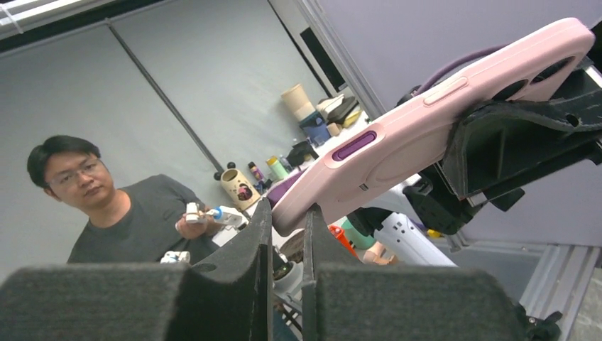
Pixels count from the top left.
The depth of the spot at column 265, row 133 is 3.074 metres.
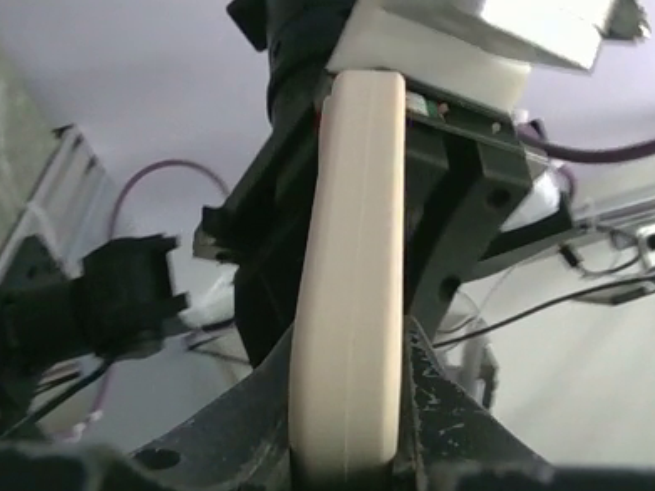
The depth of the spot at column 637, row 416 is 1.384 metres.
